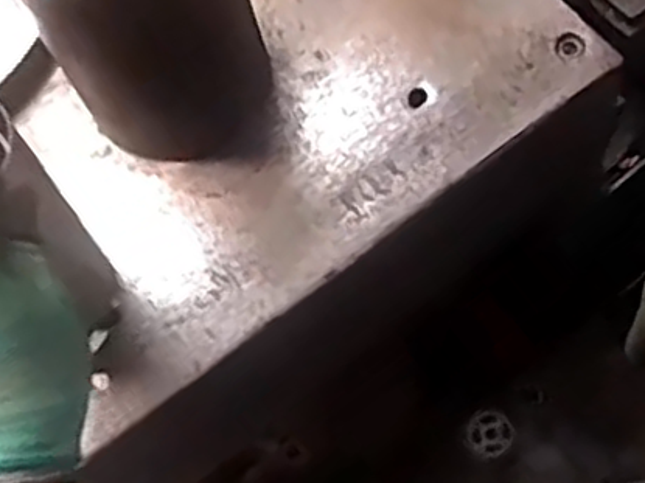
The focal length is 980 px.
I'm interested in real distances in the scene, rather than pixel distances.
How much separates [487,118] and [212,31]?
0.174 m

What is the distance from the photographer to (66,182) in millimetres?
621

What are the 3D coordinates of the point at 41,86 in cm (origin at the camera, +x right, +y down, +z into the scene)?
(-17.2, -9.6, 65.0)

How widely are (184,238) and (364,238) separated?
0.106m

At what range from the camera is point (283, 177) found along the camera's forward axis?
596mm

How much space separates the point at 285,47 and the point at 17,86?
0.551ft

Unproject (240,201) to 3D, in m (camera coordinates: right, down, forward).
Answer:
(-0.047, -0.023, 0.594)

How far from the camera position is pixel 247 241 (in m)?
0.580

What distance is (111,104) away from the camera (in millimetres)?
582

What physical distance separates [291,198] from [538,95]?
16.4 cm

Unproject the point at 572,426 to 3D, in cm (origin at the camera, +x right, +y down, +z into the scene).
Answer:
(24.2, 17.9, 91.6)

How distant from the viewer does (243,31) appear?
0.616 m

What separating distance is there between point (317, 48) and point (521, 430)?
44.7 cm

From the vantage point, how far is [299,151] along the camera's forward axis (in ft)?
1.972

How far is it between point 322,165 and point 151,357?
0.150 meters

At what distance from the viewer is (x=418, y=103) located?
1.993 ft

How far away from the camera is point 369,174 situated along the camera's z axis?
588mm

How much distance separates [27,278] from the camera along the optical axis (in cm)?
42.6
